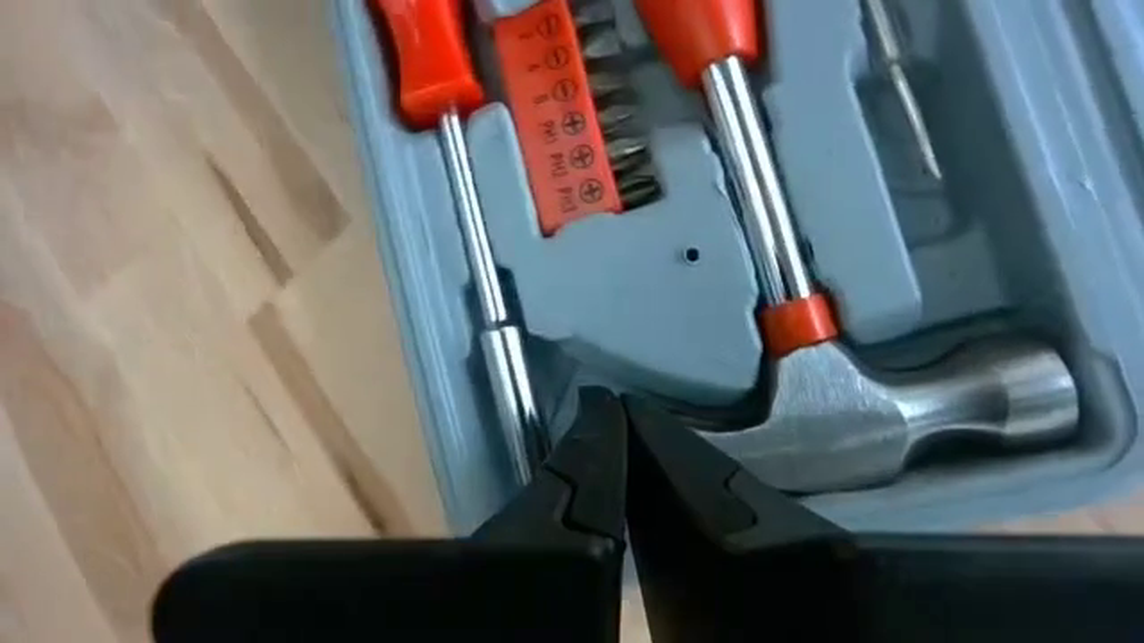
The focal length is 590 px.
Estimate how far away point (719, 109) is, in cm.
11.2
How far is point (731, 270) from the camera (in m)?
0.111
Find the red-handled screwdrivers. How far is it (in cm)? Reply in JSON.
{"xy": [429, 52], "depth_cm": 12.3}
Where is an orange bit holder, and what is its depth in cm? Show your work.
Position in the image: (558, 116)
Opposite edges: (515, 125), (594, 105)
Span in pixels = √((594 - 515)² + (125 - 105)²) = 81 px
Physical span ≈ 1.7 cm
Distance from the camera = focal length · physical span / span in pixels = 590 · 1.7 / 81 = 12.4 cm
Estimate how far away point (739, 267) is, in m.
0.111
